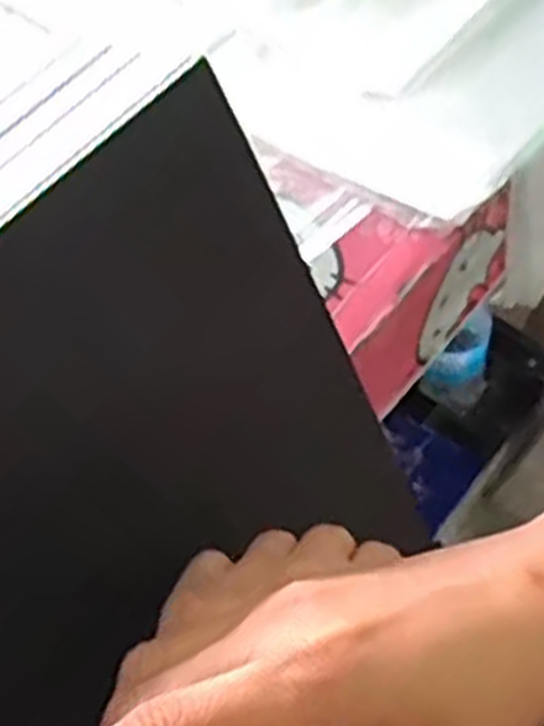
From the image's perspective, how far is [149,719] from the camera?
205 millimetres

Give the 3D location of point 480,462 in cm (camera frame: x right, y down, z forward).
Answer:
(23.0, 11.0, 104.9)

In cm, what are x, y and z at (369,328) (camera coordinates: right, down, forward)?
(4.8, -1.5, 47.5)

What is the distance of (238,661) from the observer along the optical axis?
0.215m

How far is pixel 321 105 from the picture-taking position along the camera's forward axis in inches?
22.37

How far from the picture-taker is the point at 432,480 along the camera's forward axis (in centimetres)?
101.1

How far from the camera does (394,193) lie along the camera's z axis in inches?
20.41

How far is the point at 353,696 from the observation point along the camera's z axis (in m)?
0.207

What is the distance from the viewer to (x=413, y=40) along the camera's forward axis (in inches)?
23.57

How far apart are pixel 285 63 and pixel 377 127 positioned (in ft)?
0.207

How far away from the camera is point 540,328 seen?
125.3 cm

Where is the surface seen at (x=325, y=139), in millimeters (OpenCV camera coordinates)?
(31, -118, 549)

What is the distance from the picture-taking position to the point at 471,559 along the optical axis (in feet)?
0.801
